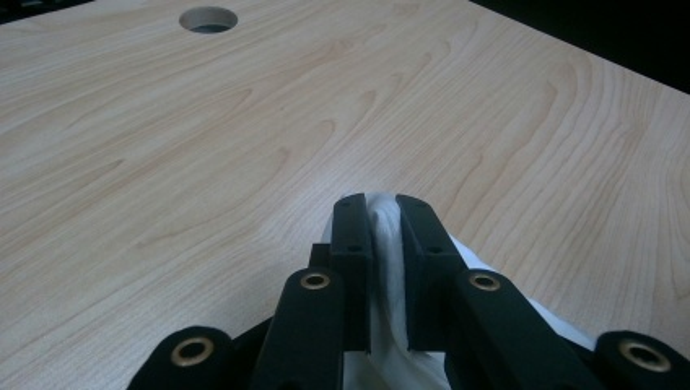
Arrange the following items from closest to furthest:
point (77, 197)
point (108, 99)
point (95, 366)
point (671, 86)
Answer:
point (95, 366) < point (77, 197) < point (108, 99) < point (671, 86)

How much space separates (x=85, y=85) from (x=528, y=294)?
1.005 ft

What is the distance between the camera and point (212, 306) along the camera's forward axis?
158 millimetres

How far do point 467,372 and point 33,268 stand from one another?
19.1 centimetres

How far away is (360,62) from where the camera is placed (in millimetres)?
294

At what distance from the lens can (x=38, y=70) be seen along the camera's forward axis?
0.245m

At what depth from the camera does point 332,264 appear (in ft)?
0.252

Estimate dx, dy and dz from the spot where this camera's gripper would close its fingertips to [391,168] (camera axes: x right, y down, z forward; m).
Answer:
(0.020, -0.025, 0.110)

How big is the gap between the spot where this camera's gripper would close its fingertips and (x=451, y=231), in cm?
9.8

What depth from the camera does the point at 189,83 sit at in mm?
254

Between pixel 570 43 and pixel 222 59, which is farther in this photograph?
pixel 570 43

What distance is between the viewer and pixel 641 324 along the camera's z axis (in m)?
0.175

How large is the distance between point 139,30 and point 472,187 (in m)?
0.292

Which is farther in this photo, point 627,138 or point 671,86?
point 671,86

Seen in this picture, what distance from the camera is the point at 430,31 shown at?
1.122 ft

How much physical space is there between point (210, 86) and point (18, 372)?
19.1 cm

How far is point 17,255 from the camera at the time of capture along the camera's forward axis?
0.534 ft

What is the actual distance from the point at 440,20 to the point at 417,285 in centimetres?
35.5

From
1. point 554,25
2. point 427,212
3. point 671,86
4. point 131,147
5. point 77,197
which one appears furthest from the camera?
point 554,25

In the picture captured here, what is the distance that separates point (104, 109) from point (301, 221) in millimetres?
155

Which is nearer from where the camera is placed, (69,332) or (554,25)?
(69,332)

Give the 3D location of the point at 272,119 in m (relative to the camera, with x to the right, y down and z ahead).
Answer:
(-0.049, -0.052, 0.239)

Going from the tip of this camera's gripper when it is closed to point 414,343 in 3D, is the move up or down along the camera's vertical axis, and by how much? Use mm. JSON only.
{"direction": "down", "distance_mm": 26}

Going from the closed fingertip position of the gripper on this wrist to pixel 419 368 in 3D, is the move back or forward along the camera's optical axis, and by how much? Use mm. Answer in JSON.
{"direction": "back", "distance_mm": 28}

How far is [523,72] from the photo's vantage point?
1.030 ft

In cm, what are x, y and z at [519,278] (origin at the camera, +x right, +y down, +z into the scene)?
(9.1, 4.3, 18.4)

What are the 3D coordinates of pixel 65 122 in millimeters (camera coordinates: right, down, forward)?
(-173, -45, 217)
